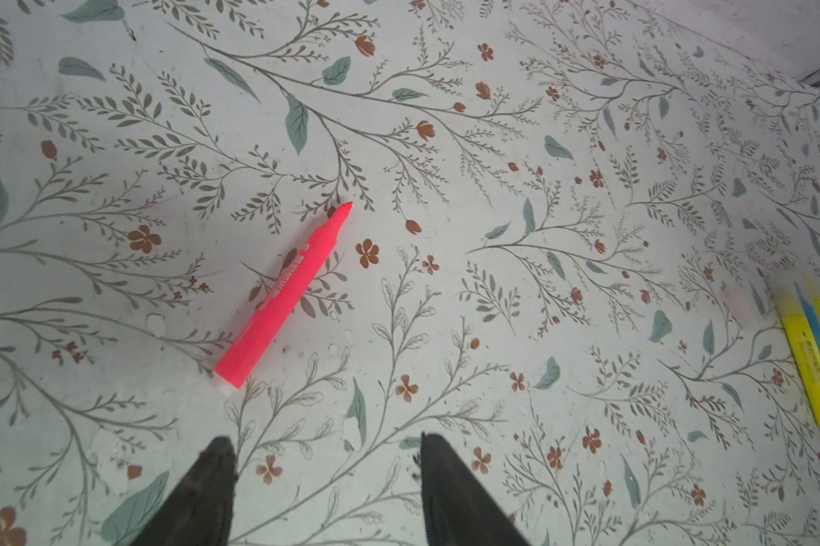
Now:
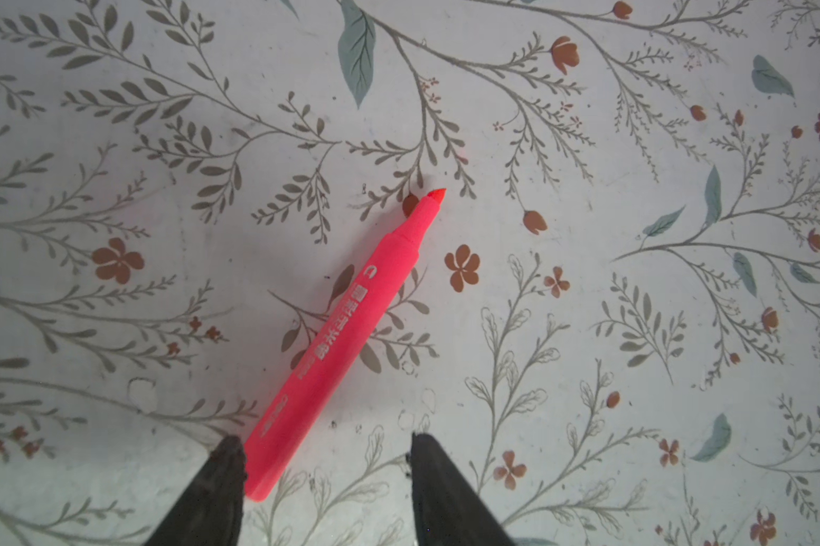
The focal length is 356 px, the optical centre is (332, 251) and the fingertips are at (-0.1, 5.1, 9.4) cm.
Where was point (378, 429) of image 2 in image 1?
[314, 355]
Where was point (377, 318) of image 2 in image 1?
[311, 278]
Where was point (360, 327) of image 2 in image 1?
[300, 282]
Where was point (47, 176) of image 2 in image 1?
[103, 186]
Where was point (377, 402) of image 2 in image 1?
[313, 337]
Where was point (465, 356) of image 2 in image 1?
[372, 309]
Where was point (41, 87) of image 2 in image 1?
[103, 136]
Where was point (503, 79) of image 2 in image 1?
[388, 143]
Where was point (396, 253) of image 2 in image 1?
[322, 238]
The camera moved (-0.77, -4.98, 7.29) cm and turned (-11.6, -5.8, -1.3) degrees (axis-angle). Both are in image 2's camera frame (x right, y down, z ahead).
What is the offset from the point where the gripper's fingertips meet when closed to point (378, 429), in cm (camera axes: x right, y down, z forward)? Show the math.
In image 1: (314, 355)
Lens distortion: small
With the camera's turn undone = (314, 355) rotated by (11.6, 5.8, 1.3) degrees = (349, 280)
Disparity in y = 280 - 429 = -149 px
Pixels from centre = 280 - 251 = 29 px
Depth = (focal length * move down - pixels from centre * move ahead) / disparity = (356 * (-4.98) - 29 * 7.29) / (-149) = (-1772.88 - 211.41) / (-149) = -1984.29 / (-149) = 13.3 cm
Right of the camera: about 1.7 cm
Down from the camera: about 6.2 cm
From the fingertips = (right, down, depth) - fingertips = (1.7, 6.2, 13.3) - (-0.1, 5.1, 9.4) = (1.8, 1.1, 3.9) cm
Is that point where the fingertips would close? no
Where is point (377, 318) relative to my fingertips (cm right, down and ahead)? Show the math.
In image 1: (311, 278)
Lens distortion: small
With the camera's turn undone = (311, 278) rotated by (11.6, 5.8, 1.3) degrees = (347, 206)
Disparity in y = 206 - 318 = -112 px
Pixels from centre = 206 - 251 = -45 px
Depth = (focal length * move down - pixels from centre * move ahead) / disparity = (356 * (-4.98) - (-45) * 7.29) / (-112) = (-1772.88 - (-328.05)) / (-112) = -1444.83 / (-112) = 12.9 cm
Right of the camera = (x - centre x) * depth / focal length = (377 - 332) * 12.9 / 356 = 1.6 cm
Down from the camera = (y - centre y) * depth / focal length = (318 - 251) * 12.9 / 356 = 2.4 cm
From the fingertips = (right, down, depth) - fingertips = (1.6, 2.4, 12.9) - (-0.1, 5.1, 9.4) = (1.7, -2.7, 3.5) cm
Is that point where the fingertips would close? no
